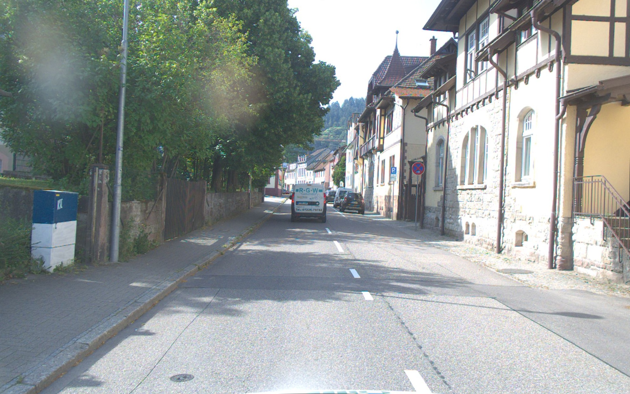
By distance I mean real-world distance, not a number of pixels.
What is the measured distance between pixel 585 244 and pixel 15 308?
10681 millimetres

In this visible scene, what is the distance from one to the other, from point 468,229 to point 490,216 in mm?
2525

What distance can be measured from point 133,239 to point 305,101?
1441 centimetres

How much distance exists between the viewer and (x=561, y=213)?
1205 cm

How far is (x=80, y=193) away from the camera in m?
9.02

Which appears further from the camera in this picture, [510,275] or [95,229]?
[510,275]

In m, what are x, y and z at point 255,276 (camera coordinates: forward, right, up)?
(9.19, -1.12, -1.38)

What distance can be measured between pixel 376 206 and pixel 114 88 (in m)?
37.6

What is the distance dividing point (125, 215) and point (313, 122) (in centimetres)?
1913

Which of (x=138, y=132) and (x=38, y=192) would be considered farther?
(x=138, y=132)

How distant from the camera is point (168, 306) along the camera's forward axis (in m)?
6.84

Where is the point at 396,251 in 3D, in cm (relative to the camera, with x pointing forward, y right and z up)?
(1390, 201, -145)

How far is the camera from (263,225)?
73.4 feet

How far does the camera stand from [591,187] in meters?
11.9

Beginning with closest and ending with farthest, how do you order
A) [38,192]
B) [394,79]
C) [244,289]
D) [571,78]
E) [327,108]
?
[244,289], [38,192], [571,78], [327,108], [394,79]

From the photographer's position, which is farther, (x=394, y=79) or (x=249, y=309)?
(x=394, y=79)

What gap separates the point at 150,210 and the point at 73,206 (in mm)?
3084

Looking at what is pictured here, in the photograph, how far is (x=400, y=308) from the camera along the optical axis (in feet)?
23.2

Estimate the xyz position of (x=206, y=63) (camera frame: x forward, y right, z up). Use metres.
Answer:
(11.12, -2.39, 2.60)

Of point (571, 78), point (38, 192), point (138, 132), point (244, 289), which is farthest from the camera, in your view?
point (571, 78)

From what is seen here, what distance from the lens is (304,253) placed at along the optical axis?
12722 millimetres

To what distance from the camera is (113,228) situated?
9.50 metres

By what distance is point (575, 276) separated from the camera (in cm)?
1084
